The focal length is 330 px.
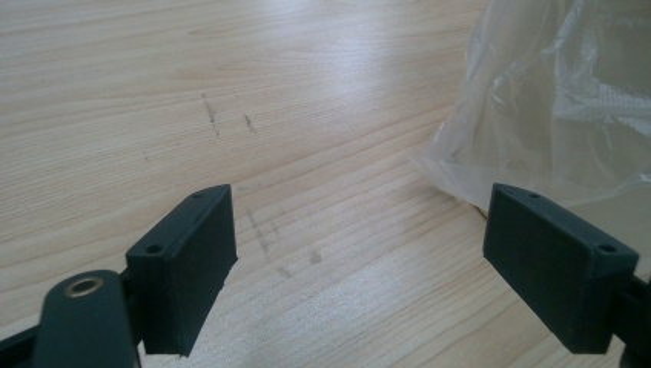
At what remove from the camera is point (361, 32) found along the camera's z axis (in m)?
0.292

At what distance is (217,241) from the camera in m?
0.085

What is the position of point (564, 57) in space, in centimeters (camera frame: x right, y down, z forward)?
(8.4, -4.5, 11.7)

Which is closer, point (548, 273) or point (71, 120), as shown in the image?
point (548, 273)

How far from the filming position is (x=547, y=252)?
0.075 m

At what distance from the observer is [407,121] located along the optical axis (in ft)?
0.755

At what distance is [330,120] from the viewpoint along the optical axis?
0.738ft

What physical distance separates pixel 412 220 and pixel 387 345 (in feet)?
0.221

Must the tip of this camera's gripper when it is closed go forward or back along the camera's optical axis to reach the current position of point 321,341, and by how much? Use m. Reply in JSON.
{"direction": "forward", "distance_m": 0.031}

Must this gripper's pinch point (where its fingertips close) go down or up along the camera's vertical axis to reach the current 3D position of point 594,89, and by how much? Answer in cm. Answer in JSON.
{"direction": "up", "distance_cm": 3.9}

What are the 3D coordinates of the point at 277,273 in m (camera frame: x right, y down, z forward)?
(-0.024, 0.043, 0.161)

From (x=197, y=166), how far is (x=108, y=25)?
0.581 ft

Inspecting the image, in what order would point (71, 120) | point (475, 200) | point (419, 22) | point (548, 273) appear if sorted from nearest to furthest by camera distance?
point (548, 273) → point (475, 200) → point (71, 120) → point (419, 22)

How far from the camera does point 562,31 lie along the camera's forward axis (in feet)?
0.381

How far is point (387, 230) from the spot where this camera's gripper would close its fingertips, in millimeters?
72

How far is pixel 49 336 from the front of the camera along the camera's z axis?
50 mm

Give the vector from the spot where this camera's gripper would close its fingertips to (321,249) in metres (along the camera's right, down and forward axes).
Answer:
(-0.012, 0.026, 0.057)

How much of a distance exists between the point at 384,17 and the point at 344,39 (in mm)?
57

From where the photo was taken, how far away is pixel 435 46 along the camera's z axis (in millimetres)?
288

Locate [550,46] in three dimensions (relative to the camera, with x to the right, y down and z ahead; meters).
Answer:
(0.083, -0.051, 0.122)

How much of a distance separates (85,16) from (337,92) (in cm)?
22.6

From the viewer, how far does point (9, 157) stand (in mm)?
189

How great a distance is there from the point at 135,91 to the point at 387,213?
189 millimetres

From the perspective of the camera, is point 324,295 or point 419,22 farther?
point 419,22

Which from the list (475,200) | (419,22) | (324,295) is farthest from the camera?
(419,22)

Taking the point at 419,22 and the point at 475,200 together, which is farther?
the point at 419,22
